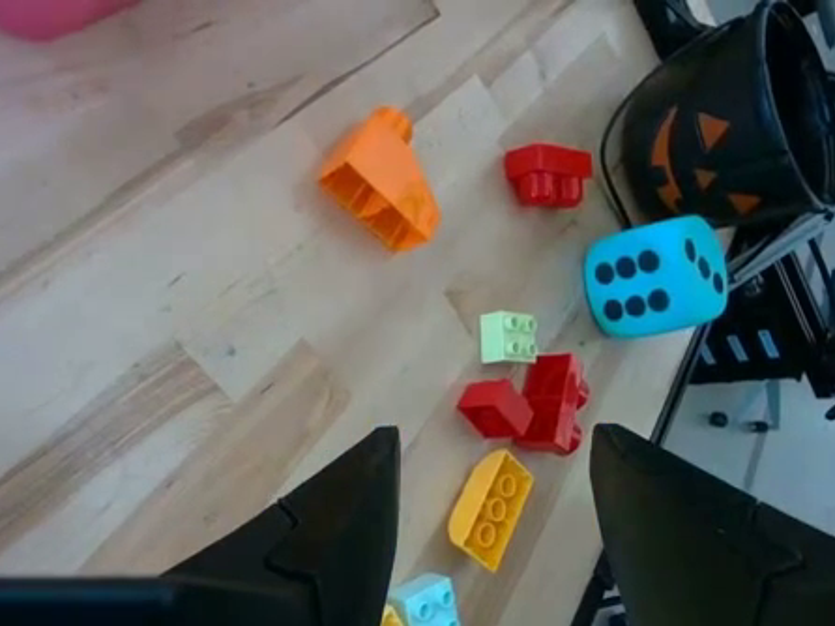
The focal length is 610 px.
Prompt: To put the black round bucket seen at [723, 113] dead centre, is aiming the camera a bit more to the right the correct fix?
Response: yes

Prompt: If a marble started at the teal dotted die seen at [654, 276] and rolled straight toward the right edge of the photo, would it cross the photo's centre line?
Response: no

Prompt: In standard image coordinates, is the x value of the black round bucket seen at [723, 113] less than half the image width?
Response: no

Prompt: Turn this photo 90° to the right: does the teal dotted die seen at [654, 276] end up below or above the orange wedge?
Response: below

